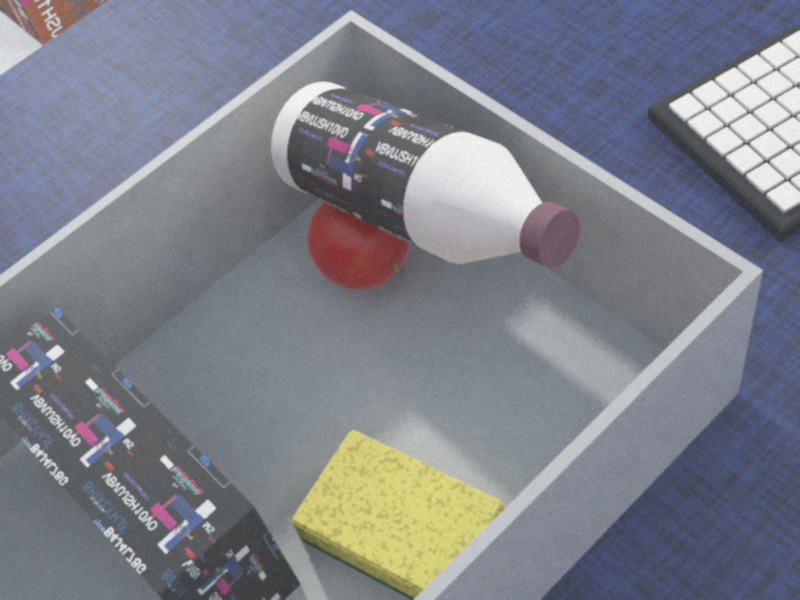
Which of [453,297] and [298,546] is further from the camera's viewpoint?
[453,297]

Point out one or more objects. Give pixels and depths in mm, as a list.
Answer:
- box [136,471]: 567 mm
- bottle [416,178]: 592 mm

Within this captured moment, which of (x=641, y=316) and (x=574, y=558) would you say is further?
(x=641, y=316)

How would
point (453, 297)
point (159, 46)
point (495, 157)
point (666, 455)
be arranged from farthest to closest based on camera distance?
point (159, 46)
point (453, 297)
point (666, 455)
point (495, 157)

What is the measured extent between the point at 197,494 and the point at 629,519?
234mm

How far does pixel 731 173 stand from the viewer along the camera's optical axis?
0.73 meters

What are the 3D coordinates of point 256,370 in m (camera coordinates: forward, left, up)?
(0.713, 0.088, -0.043)

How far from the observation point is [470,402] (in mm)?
680

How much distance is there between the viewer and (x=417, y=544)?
60.8 cm

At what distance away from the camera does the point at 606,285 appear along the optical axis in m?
0.68

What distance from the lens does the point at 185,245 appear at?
2.342 feet

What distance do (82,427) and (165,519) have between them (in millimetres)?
72

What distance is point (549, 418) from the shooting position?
66.7 centimetres

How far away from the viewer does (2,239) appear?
0.81m

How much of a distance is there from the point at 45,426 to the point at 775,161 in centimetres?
46.3

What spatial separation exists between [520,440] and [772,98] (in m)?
0.29

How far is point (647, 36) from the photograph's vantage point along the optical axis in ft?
2.73

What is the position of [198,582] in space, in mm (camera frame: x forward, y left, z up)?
(549, 95, -133)
